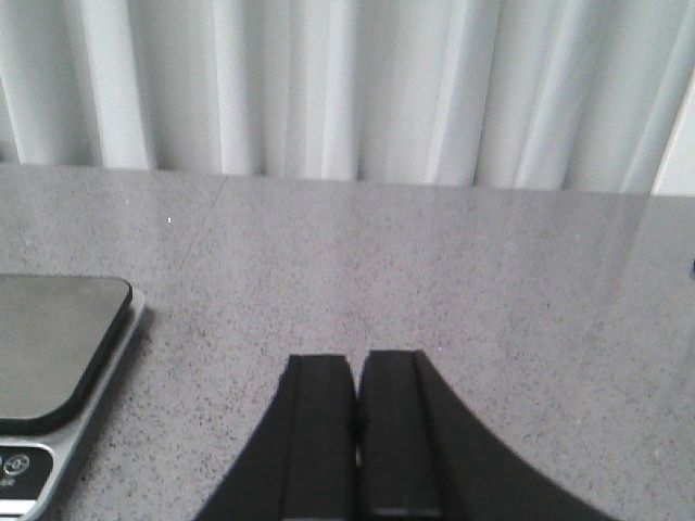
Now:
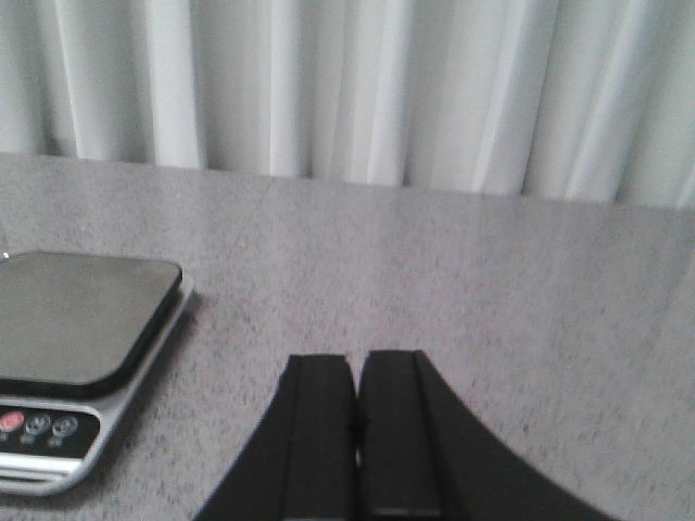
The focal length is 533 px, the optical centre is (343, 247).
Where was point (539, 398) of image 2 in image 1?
[488, 399]
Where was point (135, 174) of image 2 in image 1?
[81, 178]
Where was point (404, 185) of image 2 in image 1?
[358, 179]
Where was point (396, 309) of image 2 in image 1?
[352, 314]
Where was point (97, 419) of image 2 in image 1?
[49, 454]
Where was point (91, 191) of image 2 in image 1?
[35, 199]
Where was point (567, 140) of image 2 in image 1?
[515, 131]
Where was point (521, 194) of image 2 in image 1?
[473, 185]
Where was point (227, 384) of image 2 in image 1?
[183, 405]
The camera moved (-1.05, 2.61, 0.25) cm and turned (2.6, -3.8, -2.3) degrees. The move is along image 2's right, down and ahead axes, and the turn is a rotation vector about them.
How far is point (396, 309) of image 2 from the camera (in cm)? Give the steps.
Same point in image 1: (352, 314)
Lens distortion: small
With the camera's turn undone = (352, 314) rotated by (-2.6, 3.8, 2.3) degrees = (384, 340)
Disparity in y = 340 - 309 = 31 px
Pixels from centre = 340 - 247 = 93 px
Depth = (focal length * move down - pixels from centre * move ahead) / disparity = (533 * 2.61 - 93 * 0.25) / 31 = (1391.13 - 23.25) / 31 = 1367.88 / 31 = 44.1 cm
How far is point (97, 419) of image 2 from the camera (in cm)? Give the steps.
Same point in image 1: (49, 454)
Lens distortion: small
With the camera's turn undone = (49, 454) rotated by (-2.6, 3.8, 2.3) degrees = (80, 464)
Disparity in y = 464 - 419 = 45 px
Pixels from centre = 464 - 247 = 217 px
Depth = (focal length * move down - pixels from centre * move ahead) / disparity = (533 * 2.61 - 217 * 0.25) / 45 = (1391.13 - 54.25) / 45 = 1336.88 / 45 = 29.7 cm
